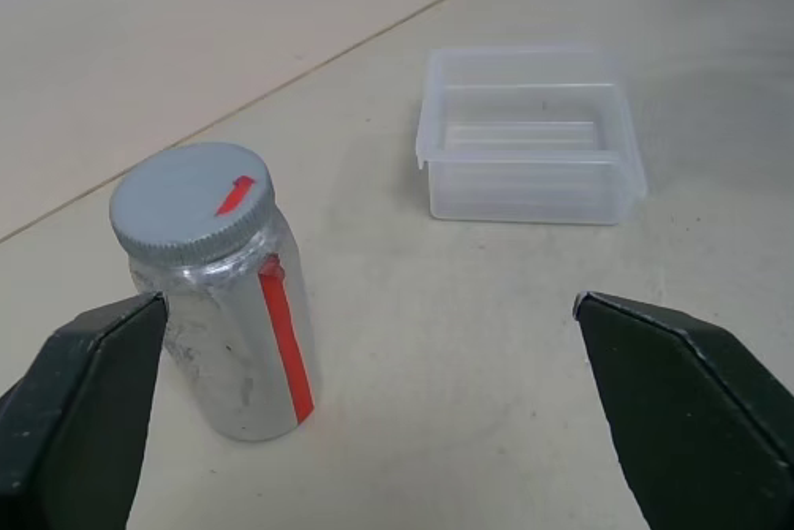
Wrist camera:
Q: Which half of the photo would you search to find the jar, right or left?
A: left
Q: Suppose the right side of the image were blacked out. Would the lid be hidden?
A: no
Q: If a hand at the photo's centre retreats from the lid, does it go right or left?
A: right
